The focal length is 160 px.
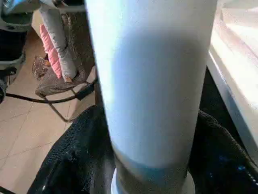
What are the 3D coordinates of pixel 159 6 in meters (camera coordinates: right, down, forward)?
(0.008, -0.024, 0.042)

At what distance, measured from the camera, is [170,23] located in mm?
43

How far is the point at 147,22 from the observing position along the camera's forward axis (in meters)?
0.043

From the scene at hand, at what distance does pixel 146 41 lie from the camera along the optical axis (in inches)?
1.78

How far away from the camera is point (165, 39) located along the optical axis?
0.045 metres

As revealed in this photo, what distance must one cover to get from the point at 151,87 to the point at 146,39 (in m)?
0.015

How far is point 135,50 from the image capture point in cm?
4.7

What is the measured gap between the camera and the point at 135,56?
48mm

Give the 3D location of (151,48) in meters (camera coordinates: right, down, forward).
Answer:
(0.006, -0.014, 0.046)

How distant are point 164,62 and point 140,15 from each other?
0.049ft

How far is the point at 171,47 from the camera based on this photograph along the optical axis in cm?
4.6

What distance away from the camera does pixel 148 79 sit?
0.165ft

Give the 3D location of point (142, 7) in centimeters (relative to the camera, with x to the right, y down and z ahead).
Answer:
(0.4, -2.4, 4.2)

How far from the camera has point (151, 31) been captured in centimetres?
4.4

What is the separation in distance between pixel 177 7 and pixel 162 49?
1.1 centimetres
